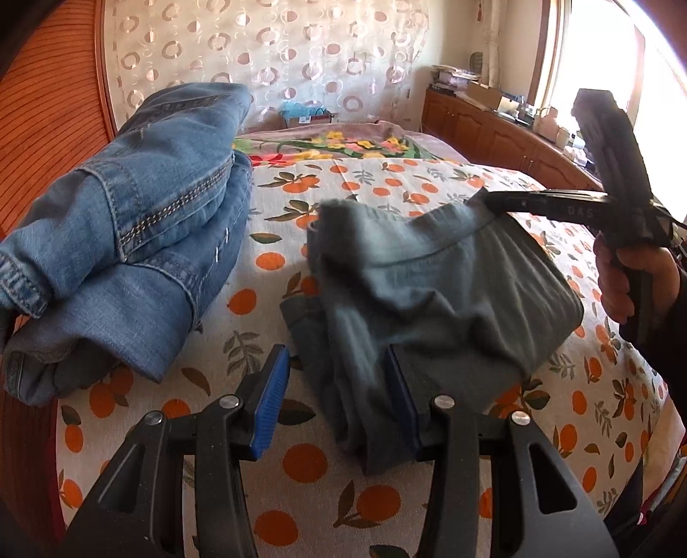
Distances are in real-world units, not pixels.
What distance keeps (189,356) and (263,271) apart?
8.0 cm

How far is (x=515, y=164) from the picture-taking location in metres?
1.226

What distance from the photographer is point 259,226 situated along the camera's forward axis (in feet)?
0.724

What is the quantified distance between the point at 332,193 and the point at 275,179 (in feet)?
0.236

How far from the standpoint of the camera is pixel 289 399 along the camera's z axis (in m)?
0.130

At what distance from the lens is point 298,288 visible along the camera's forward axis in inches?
7.01

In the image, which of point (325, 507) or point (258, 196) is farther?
point (258, 196)

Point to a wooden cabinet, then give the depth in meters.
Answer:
(494, 132), 1.282 meters

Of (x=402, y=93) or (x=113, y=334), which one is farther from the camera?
(x=402, y=93)

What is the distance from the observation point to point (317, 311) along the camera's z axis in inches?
5.91

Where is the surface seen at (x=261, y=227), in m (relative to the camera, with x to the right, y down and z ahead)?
(-0.065, -0.052, 0.220)

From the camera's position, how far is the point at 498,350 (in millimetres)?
129

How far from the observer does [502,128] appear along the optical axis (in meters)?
1.210

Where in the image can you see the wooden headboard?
[47, 141]

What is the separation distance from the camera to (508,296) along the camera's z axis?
0.147 meters

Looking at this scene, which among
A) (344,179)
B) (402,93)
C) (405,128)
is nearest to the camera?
(344,179)

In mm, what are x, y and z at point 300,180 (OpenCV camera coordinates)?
(-41, -120, 278)

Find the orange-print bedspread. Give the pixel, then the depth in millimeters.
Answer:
(369, 180), 286 millimeters

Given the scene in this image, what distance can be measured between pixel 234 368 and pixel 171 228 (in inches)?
3.31

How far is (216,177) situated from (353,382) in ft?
0.450
